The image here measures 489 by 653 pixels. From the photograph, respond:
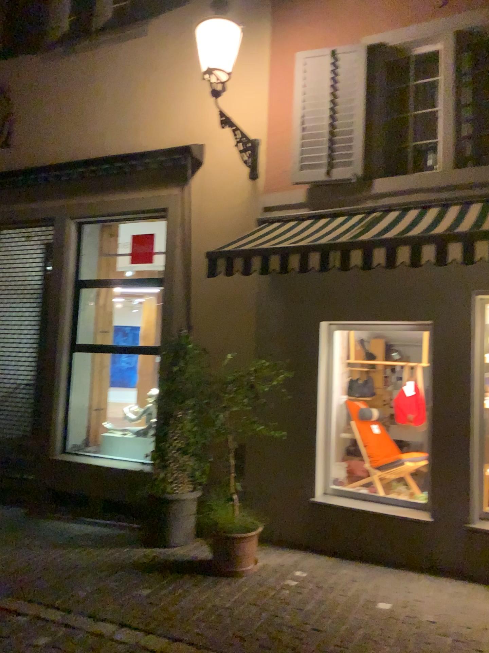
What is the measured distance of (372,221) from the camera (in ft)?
14.8

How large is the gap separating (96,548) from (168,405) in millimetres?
1503

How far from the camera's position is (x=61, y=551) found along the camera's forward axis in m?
4.91

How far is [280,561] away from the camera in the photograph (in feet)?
15.7

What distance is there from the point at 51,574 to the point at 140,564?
0.72 m

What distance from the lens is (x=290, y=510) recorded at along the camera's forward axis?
16.3ft

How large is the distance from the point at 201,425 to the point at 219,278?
4.15 ft

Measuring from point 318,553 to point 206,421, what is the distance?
1697mm

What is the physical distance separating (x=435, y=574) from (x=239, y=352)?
8.27 feet

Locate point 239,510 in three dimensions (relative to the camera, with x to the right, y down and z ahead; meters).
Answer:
(-0.04, 1.72, 4.88)

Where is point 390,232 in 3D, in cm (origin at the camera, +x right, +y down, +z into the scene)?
(113, -67, 419)

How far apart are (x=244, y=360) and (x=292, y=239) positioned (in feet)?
3.70

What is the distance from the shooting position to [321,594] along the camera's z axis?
4145mm

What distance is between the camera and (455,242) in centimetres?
374

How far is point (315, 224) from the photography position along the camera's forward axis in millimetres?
4711

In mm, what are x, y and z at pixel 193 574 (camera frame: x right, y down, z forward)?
(-414, 2105, 4484)

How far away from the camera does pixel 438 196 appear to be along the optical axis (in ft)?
16.0

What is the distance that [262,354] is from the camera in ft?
15.4
